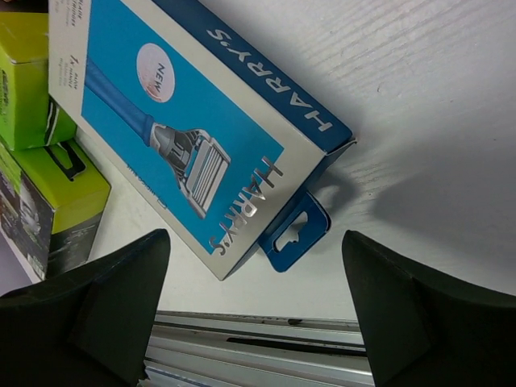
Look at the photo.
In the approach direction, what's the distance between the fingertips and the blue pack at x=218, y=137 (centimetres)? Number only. 3.7
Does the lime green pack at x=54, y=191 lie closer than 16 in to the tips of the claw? Yes.
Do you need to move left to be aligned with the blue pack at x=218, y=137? Yes.
